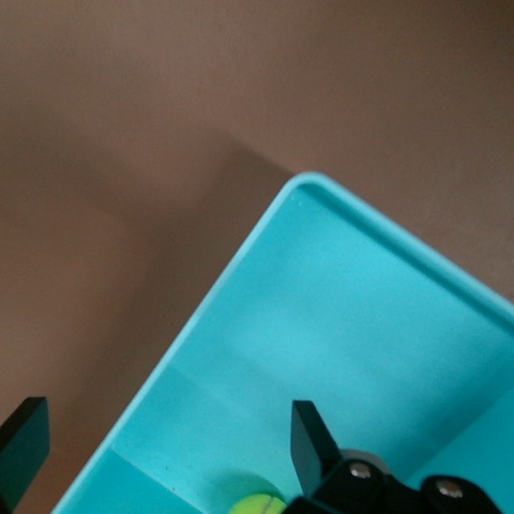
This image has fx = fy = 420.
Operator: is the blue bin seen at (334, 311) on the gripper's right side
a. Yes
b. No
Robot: a.
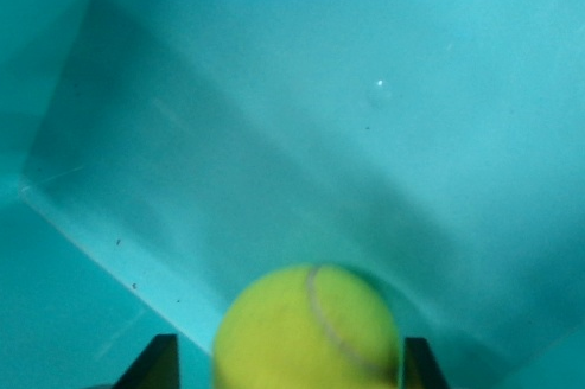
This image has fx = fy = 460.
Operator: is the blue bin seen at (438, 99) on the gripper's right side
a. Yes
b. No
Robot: a.
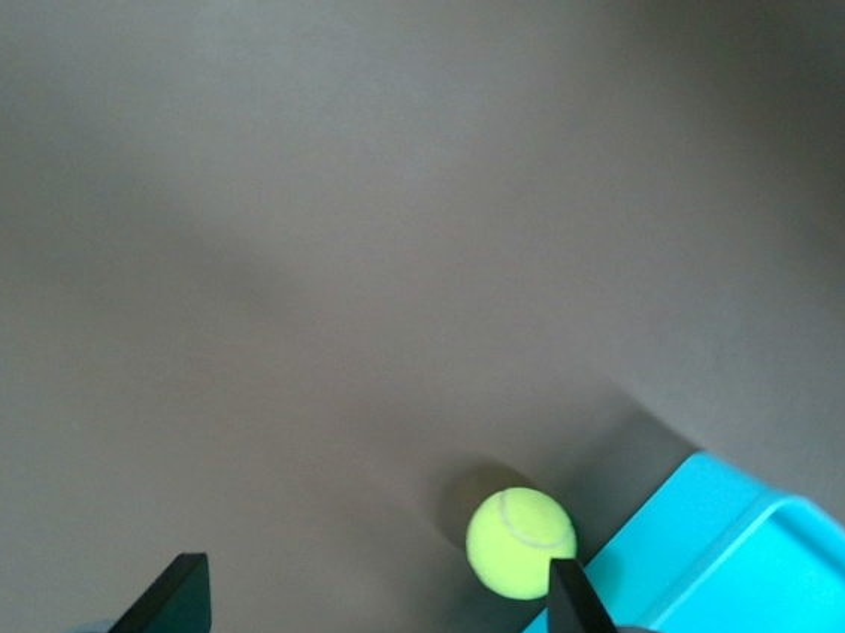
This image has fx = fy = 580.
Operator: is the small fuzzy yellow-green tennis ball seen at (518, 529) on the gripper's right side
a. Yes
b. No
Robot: a.
